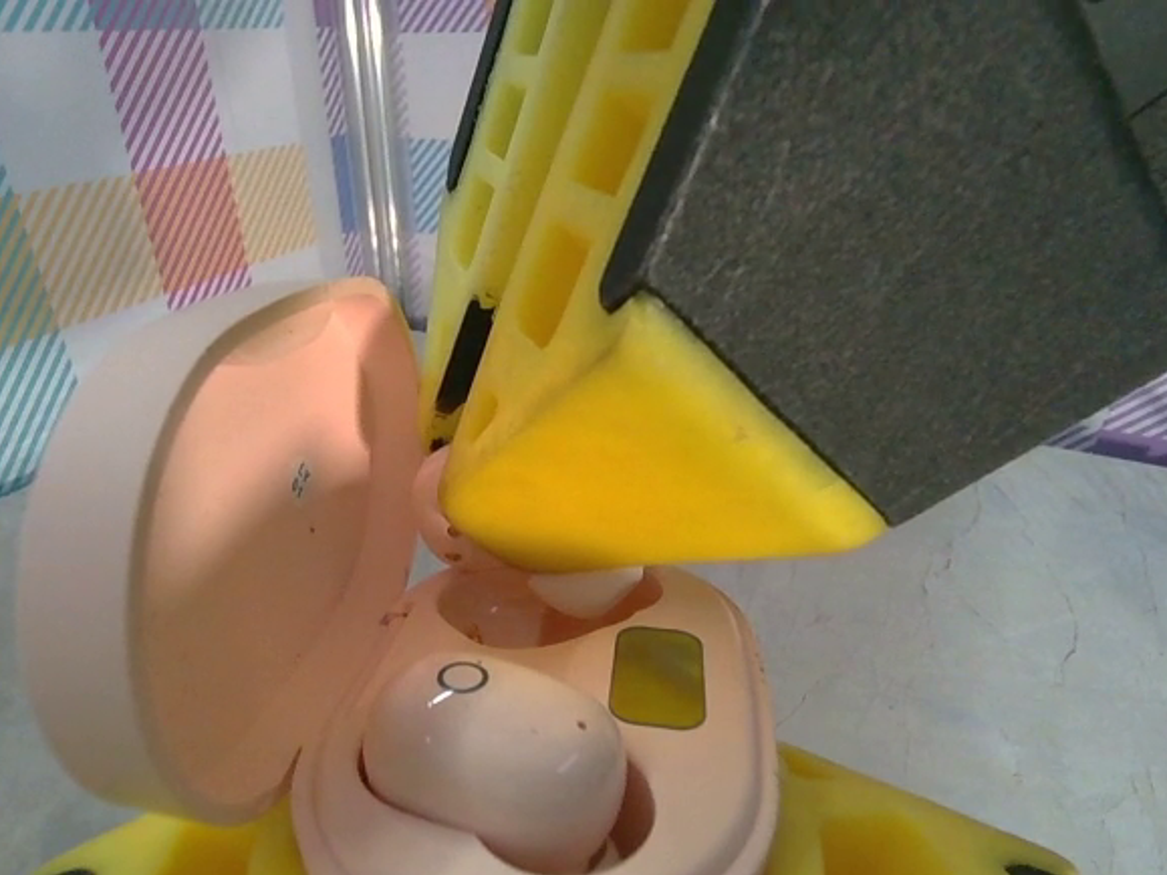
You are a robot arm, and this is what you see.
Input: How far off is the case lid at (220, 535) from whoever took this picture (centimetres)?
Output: 6.4
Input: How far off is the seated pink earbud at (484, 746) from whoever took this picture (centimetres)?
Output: 5.6
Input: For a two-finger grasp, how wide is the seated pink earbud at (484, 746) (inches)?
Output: 0.5
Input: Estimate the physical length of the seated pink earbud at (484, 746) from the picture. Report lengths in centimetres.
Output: 2.0
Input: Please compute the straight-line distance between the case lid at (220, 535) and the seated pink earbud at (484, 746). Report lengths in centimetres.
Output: 2.7
